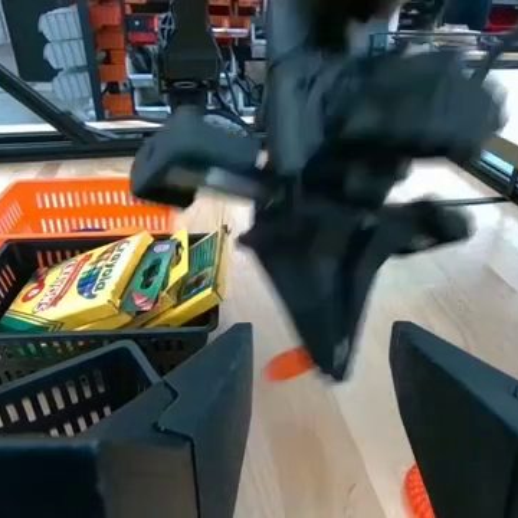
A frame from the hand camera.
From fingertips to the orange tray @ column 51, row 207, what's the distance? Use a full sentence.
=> Measured at the fingertips, my distance to the orange tray @ column 51, row 207 is 40.4 cm.
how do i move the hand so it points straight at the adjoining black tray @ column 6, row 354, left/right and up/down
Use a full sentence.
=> The planar move that aligns the end effector with the adjoining black tray @ column 6, row 354 is 16.3 cm left and 8.5 cm down.
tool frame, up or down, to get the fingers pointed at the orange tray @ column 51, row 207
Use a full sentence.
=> For pointing at the orange tray @ column 51, row 207, the required vertical shift in the tool frame is down.
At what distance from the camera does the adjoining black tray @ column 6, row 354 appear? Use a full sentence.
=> The depth of the adjoining black tray @ column 6, row 354 is 26.1 cm.
